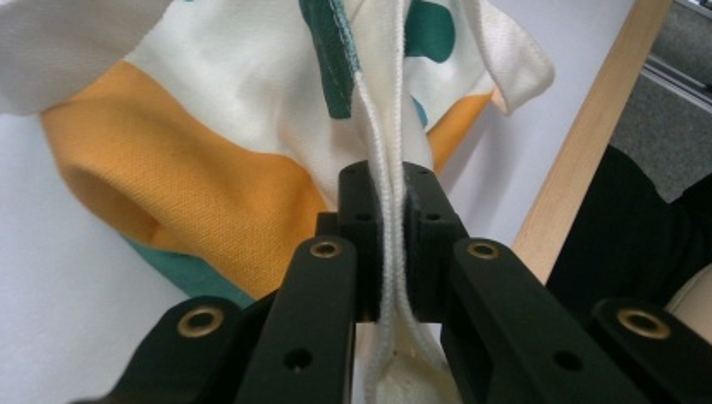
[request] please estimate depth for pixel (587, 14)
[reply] Roughly 28.4 centimetres.
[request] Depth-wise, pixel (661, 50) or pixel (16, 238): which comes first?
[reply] pixel (16, 238)
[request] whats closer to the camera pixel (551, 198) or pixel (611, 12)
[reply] Pixel (551, 198) is nearer.
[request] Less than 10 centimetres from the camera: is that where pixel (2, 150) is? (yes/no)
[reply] No
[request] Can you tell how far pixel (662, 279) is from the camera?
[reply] I'd say 32.4 centimetres.
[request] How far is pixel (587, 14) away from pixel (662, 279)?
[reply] Close to 23.5 centimetres.
